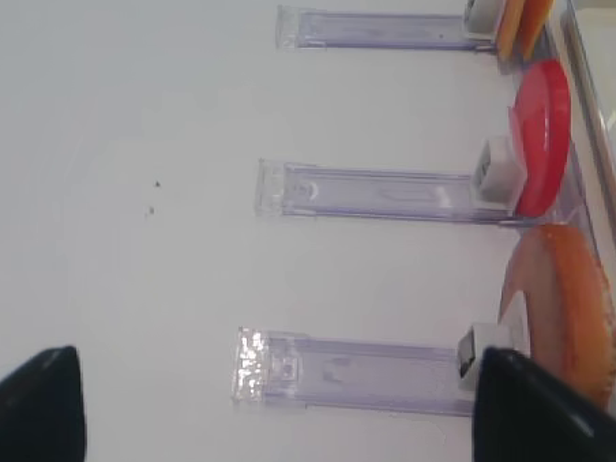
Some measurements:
Which one is more in the foreground, the spot at pixel (x=78, y=83) or the spot at pixel (x=434, y=322)?
=> The spot at pixel (x=434, y=322).
Which lies at a shorter distance from the camera: the spot at pixel (x=376, y=10) or the spot at pixel (x=26, y=171)?
=> The spot at pixel (x=26, y=171).
How far is it from the spot at pixel (x=78, y=83) over to the spot at pixel (x=434, y=322)? A rough figure will do. Say it as you would aloud.
=> Eleven inches.
Depth estimate for the spot at pixel (x=528, y=325), please. A rough figure will do. Say it as you would aloud.
=> Eleven inches.
camera to the spot at pixel (x=385, y=459) longer than camera to the spot at pixel (x=378, y=15)?
=> Nope.
Checking: how far is the spot at pixel (x=378, y=15) from the spot at pixel (x=385, y=459)? A rough figure will do. Say it as you would aloud.
=> Thirteen inches.
